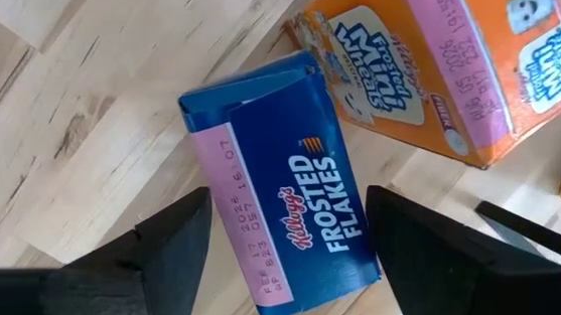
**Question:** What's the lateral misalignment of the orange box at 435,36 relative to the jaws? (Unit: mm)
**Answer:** Right by 37 millimeters.

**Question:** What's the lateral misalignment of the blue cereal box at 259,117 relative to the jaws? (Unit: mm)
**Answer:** Left by 11 millimeters.

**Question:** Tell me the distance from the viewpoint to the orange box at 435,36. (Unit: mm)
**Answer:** Around 89 millimeters.

